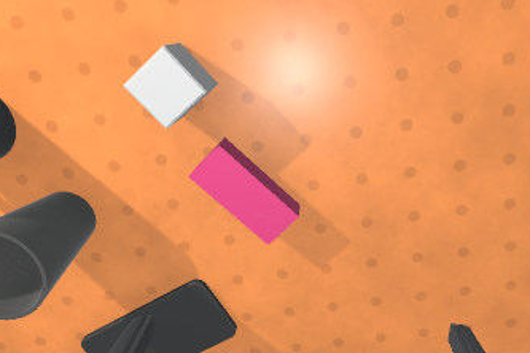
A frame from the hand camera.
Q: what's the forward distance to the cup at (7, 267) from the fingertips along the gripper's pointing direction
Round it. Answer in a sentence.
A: The fingertips would come level with the cup at (7, 267) after a forward move of 20 centimetres.
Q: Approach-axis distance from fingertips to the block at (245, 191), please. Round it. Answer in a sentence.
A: Looking down the gripper's axis, the fingertips are behind the block at (245, 191) by 24 centimetres.
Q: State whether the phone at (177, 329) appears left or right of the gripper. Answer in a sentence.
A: Horizontally, the phone at (177, 329) is offset from the gripper to the left.
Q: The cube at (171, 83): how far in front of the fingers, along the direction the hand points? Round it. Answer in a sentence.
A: The remaining forward travel before the fingers are even with the cube at (171, 83) is 22 centimetres.
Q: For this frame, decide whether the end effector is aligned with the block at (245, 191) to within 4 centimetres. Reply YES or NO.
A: NO.
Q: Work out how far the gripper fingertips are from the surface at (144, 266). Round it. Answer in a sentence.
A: From the fingertips, the distance to the surface at (144, 266) comes to 34 centimetres.
